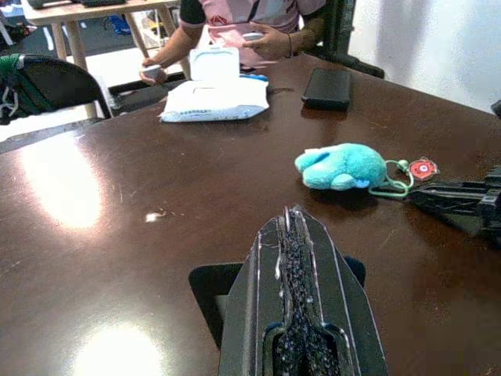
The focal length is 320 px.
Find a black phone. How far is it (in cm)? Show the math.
Pixel: (327, 89)
Opposite edges: (306, 87), (349, 90)
Span in pixels = √((349 − 306)² + (90 − 87)²) = 43 px
Actual span ≈ 7.1 cm
Depth = focal length × actual span / span in pixels = 320 × 7.1 / 43 = 52.8 cm
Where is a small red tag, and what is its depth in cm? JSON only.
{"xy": [423, 168], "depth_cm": 37.9}
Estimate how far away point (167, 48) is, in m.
1.106
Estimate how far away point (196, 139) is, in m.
0.456
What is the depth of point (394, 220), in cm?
31.9
